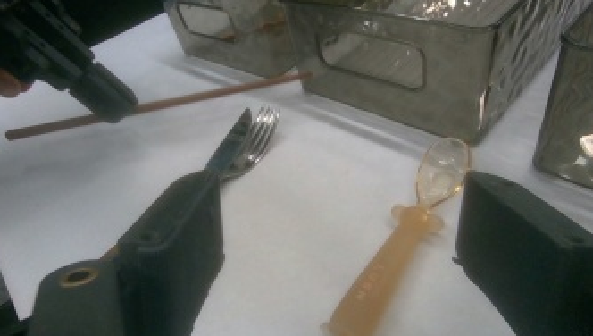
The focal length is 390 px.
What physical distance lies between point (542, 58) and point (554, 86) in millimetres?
103

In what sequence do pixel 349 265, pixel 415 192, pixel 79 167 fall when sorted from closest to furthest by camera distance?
pixel 349 265 → pixel 415 192 → pixel 79 167

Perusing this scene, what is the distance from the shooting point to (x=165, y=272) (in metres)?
0.067

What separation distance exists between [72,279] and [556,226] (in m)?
0.089

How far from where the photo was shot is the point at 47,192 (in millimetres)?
293

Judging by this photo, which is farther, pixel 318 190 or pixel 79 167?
pixel 79 167

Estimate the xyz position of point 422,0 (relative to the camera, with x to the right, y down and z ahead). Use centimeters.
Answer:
(13.1, -17.3, 39.8)

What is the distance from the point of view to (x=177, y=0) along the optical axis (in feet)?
1.196

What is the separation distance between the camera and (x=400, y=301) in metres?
0.175

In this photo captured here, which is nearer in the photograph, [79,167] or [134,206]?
[134,206]

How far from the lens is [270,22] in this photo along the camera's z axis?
1.014ft

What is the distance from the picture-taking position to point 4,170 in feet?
1.072

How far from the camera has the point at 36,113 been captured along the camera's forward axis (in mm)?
391

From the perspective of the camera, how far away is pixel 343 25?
9.51 inches

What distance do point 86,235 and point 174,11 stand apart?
23.7 centimetres

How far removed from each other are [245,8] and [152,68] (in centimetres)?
16.1

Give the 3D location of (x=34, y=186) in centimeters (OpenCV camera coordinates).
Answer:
(-20.2, 1.5, 30.1)

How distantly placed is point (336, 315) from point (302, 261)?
0.044 m

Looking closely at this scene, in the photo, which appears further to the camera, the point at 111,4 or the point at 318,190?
the point at 111,4

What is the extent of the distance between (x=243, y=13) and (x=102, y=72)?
4.55 inches

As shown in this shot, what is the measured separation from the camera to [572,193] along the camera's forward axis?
0.639 ft

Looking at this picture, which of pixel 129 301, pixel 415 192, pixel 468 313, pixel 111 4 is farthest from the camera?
pixel 111 4

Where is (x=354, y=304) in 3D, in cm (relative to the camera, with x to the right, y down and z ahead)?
(2.5, 5.8, 16.3)
